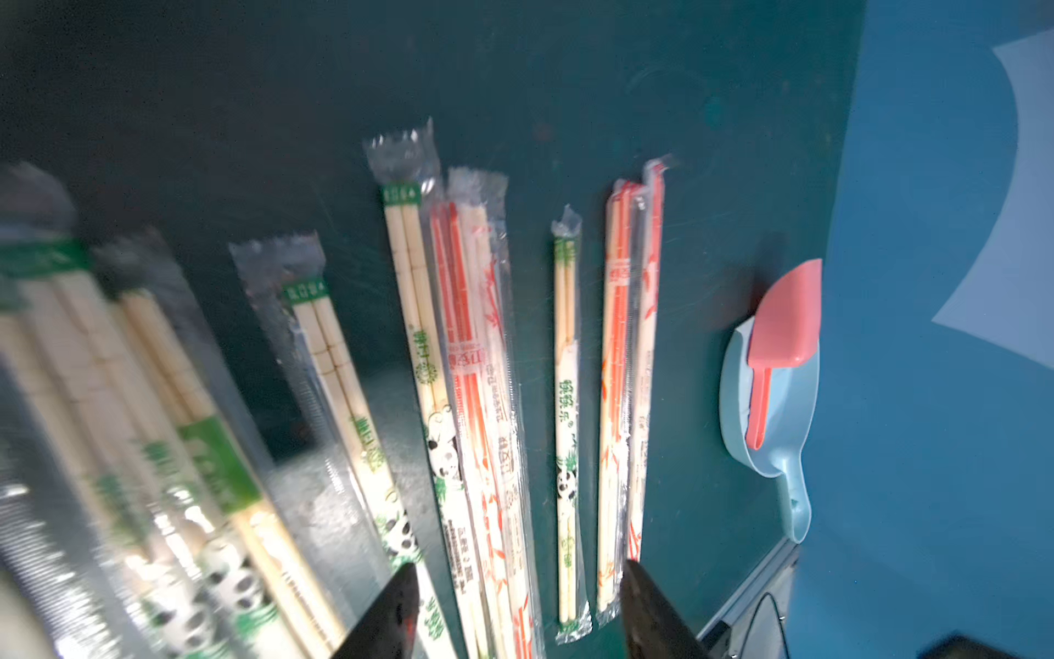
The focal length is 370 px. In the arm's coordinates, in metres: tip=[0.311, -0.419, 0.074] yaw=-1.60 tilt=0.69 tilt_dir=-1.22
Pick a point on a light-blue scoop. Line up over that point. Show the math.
Light-blue scoop: at (774, 461)
Spot straight below the gripper: (427, 458)
Error right in the image ≈ 0.300 m
Error up in the image ≈ -0.093 m
Image right, in the arm's axes = (cos(yaw), sin(yaw)) = (cos(-1.60), sin(-1.60)) = (-0.029, -1.000)
Image up, in the arm's axes = (-sin(yaw), cos(yaw)) = (1.000, -0.029)
Move = error right · image right + error up · image up = 0.300 · (-0.029, -1.000) + (-0.093) · (1.000, -0.029) = (-0.102, -0.297) m
Target = tip + move = (0.311, -0.419) + (-0.102, -0.297) = (0.209, -0.716) m
Length of the move = √((-0.102)² + (-0.297)²) = 0.314 m
Lined up before the move (within 0.02 m)? 0.314 ≥ 0.02, so no
